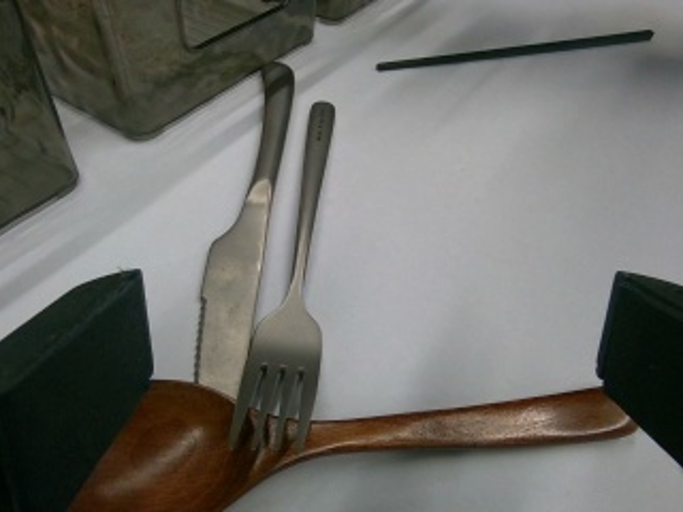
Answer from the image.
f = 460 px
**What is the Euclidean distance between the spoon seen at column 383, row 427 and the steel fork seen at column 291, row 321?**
5 centimeters

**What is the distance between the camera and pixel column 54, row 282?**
16 centimeters

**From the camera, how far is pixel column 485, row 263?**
19 centimeters

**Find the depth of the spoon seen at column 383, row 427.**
13 centimeters

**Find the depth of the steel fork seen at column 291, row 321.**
16 centimeters

